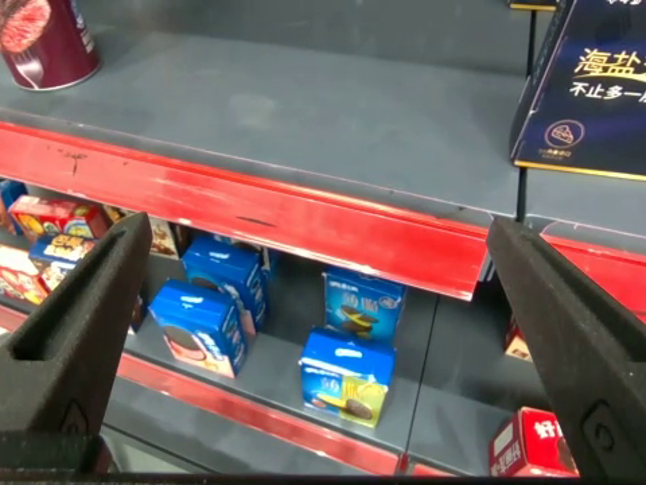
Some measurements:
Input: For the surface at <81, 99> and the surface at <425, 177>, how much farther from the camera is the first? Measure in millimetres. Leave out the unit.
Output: 60
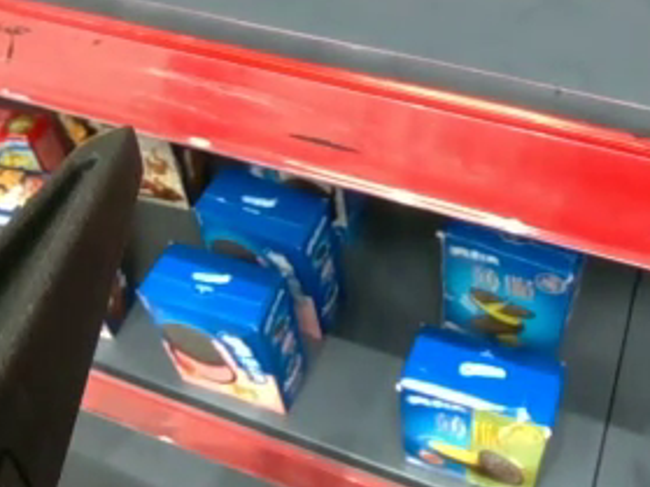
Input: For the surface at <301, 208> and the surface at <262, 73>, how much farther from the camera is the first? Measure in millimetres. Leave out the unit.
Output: 338
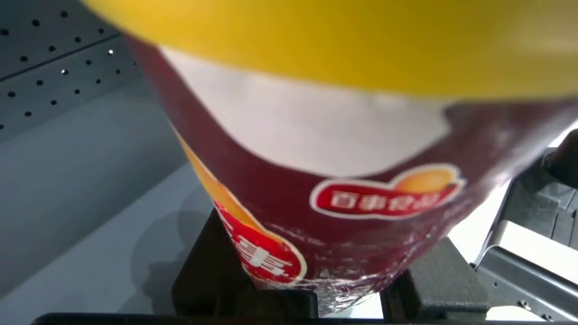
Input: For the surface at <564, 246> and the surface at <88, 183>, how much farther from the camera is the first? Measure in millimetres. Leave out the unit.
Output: 99
